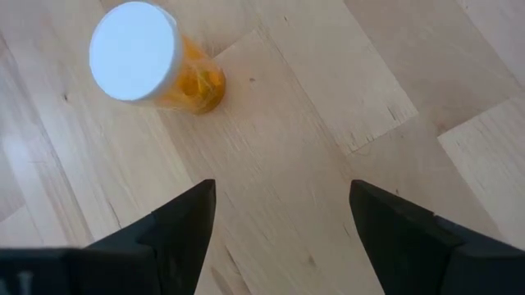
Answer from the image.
From the camera's point of view, which way should the gripper move to get away from the white cap at <135, 47>, left or right?
[A] right
[B] left
[A]
If this photo were rotated 180 degrees, would the bottle at <153, 70> end up left of centre?
[A] yes
[B] no
[B]
